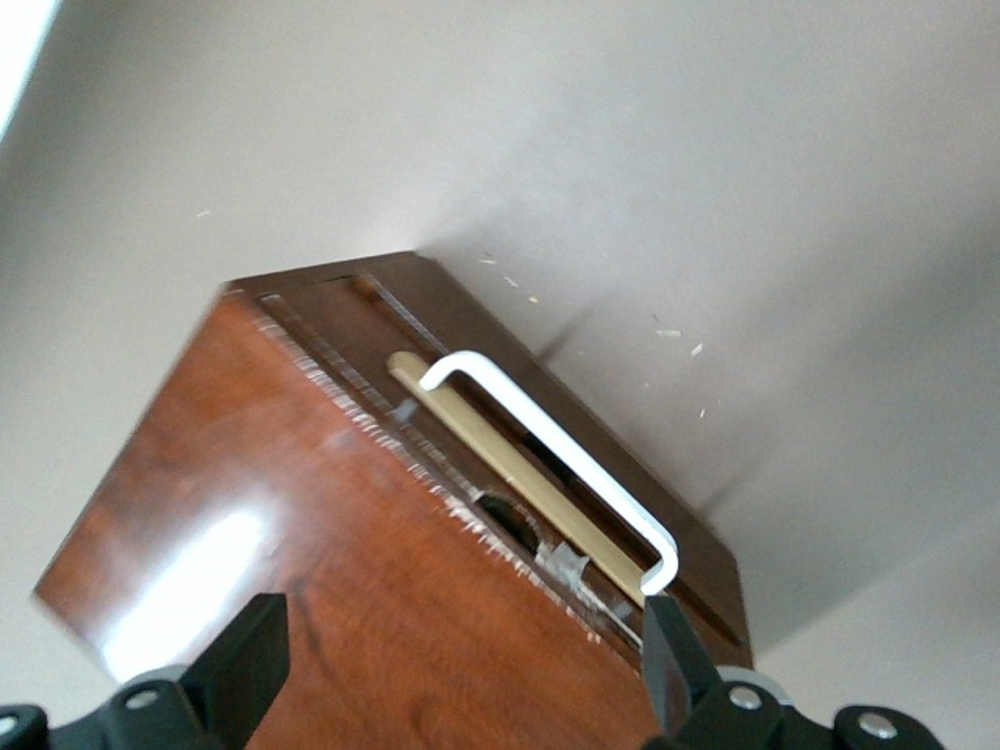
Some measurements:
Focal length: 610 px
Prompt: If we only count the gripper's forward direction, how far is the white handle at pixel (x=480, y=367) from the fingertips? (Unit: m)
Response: roughly 0.148 m

